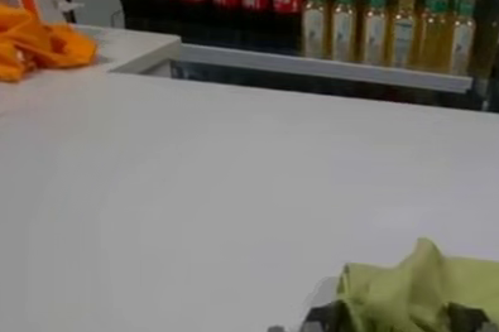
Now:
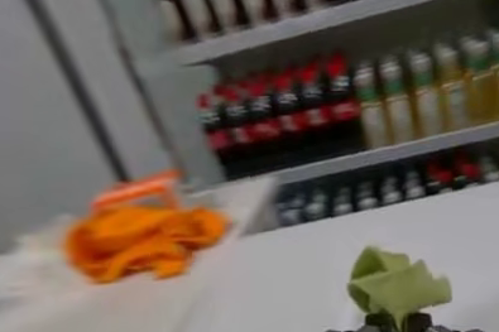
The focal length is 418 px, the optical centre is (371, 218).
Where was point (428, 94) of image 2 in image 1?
[377, 18]
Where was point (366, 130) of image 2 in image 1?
[304, 34]
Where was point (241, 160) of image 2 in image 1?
[151, 18]
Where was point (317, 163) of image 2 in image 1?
[239, 50]
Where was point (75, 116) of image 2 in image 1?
out of view
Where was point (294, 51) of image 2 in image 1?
out of view
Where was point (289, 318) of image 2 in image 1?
[124, 153]
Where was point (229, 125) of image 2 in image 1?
out of view
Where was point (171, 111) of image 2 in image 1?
out of view
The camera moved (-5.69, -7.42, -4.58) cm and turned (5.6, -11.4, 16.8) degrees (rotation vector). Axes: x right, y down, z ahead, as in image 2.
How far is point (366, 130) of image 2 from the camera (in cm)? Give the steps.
Match in image 1: (304, 34)
Lens distortion: small
Without the rotation = (304, 34) rotated by (-5.6, 11.4, -16.8) degrees = (346, 98)
Shift in y = 98 − 130 = -32 px
Pixels from centre = 98 − 218 = -120 px
Depth = (focal length × move down − pixels from centre × move ahead) / shift = (418 × (-7.42) − (-120) × (-4.58)) / (-32) = (-3101.56 − 549.6) / (-32) = -3651.16 / (-32) = 114.1 cm
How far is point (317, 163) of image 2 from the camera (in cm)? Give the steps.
Match in image 1: (239, 50)
Lens distortion: small
Without the rotation = (239, 50) rotated by (-5.6, 11.4, -16.8) degrees = (294, 132)
Shift in y = 132 − 163 = -31 px
Pixels from centre = 132 − 218 = -86 px
Depth = (focal length × move down − pixels from centre × move ahead) / shift = (418 × (-7.42) − (-86) × (-4.58)) / (-31) = (-3101.56 − 393.88) / (-31) = -3495.44 / (-31) = 112.8 cm
